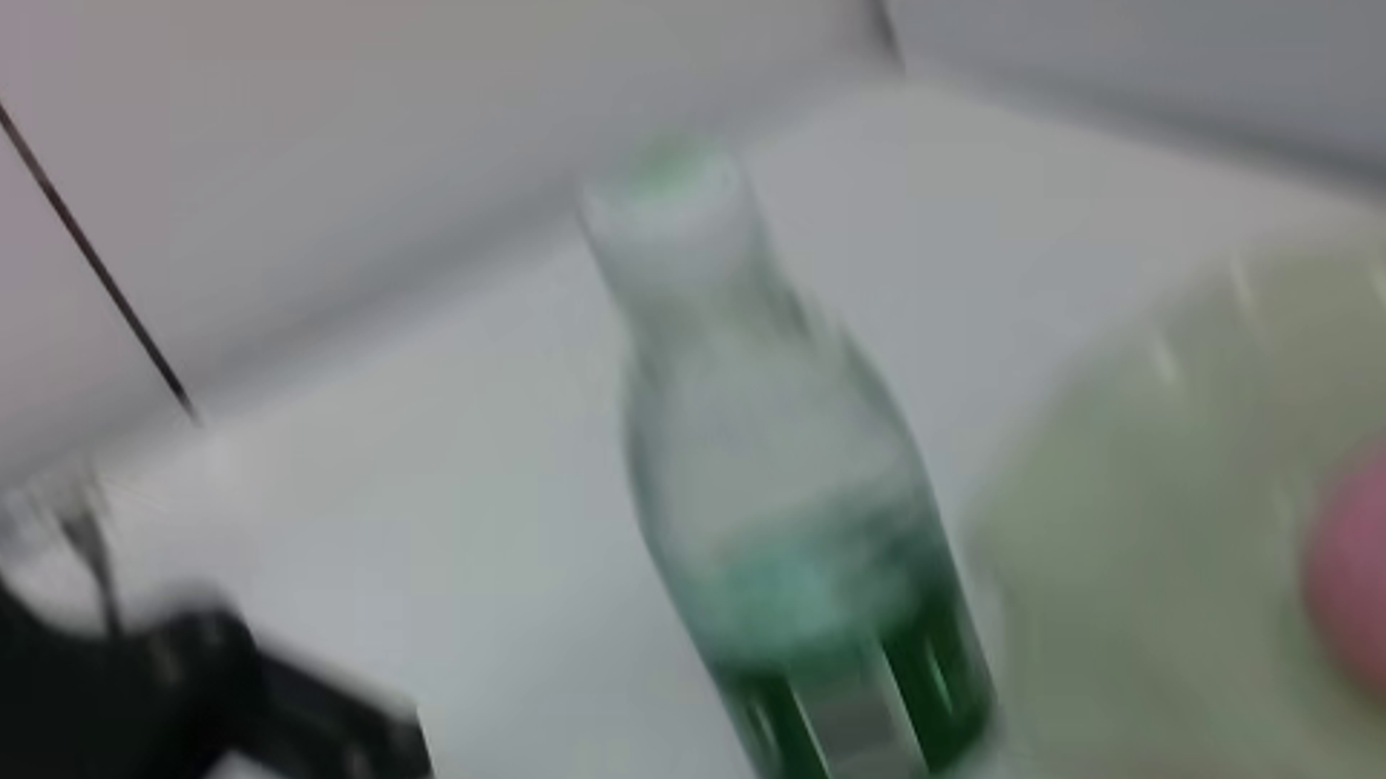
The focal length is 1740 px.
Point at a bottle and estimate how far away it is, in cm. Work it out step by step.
Position in the image: (789, 513)
Opposite edges: (665, 578), (921, 460)
Size in the image = √((921 - 665)² + (578 - 460)²) = 282 px
Actual size ≈ 5.7 cm
Depth = focal length · actual size / size in the image = 1740 · 5.7 / 282 = 35.2 cm
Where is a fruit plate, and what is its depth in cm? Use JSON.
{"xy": [1145, 518], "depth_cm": 43.4}
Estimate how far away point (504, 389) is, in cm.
66.1
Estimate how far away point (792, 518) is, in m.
0.339
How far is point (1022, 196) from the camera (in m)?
0.648
